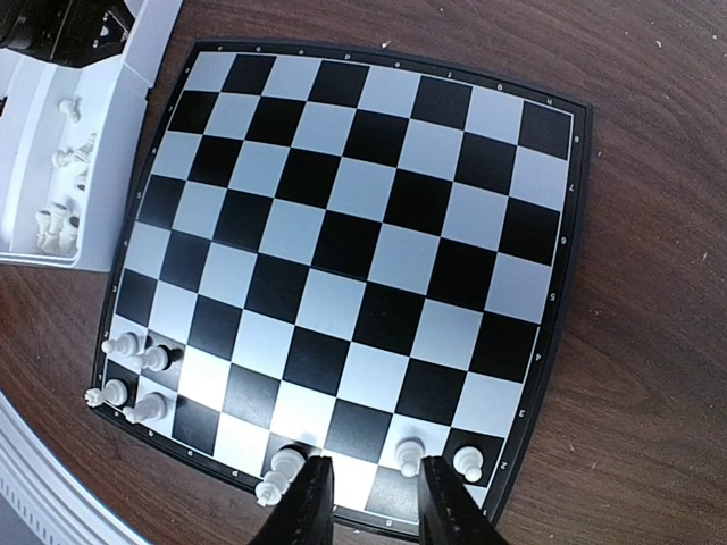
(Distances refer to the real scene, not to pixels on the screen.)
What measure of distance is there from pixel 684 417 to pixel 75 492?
0.480 m

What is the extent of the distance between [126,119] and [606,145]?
33.2 centimetres

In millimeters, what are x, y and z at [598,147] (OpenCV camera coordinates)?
(148, -79, 211)

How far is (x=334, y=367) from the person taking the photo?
199mm

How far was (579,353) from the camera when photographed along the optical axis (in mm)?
202

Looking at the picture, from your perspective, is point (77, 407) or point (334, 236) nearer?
point (334, 236)

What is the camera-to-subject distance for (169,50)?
0.252 meters

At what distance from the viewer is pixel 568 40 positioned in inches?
8.66

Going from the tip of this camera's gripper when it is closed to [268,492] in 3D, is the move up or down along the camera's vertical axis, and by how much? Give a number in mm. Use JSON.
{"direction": "down", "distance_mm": 50}

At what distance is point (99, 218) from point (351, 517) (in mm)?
246

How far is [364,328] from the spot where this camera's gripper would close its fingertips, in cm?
11.0

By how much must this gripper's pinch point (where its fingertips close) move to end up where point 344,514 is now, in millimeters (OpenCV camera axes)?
(-16, 87, 99)

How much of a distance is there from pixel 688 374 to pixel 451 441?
17.3 cm

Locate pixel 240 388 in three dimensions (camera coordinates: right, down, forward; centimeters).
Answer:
(-7.3, 6.8, 20.3)

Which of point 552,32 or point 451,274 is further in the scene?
point 552,32

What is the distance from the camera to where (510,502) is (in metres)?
0.197

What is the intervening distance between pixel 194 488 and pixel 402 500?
5.65 inches

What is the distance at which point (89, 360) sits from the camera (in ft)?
0.769

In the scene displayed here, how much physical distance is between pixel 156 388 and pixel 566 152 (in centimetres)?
28.6

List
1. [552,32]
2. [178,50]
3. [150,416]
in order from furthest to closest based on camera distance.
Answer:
[178,50] > [552,32] > [150,416]

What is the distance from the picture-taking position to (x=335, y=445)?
195 mm

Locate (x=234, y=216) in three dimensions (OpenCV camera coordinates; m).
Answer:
(-0.078, -0.031, 0.213)

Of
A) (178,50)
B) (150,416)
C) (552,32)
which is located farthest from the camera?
(178,50)

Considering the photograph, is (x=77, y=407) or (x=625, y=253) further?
(x=77, y=407)

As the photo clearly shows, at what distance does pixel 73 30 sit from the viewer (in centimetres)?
16.6

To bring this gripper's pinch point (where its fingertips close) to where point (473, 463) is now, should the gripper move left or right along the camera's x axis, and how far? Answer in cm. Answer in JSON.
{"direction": "right", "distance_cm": 5.2}

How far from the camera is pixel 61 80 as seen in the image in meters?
0.239
